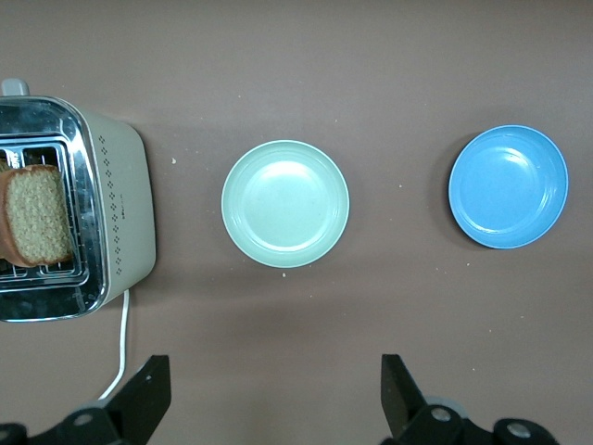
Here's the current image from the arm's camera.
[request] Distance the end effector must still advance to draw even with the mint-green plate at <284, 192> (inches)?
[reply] 16.5 inches
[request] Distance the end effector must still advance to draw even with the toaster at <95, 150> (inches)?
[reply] 9.8 inches
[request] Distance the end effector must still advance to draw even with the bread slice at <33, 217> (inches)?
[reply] 8.3 inches
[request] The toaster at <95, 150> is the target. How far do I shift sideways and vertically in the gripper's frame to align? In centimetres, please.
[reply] left by 22.0 centimetres / up by 12.6 centimetres
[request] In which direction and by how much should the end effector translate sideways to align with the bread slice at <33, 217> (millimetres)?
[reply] left by 267 millimetres
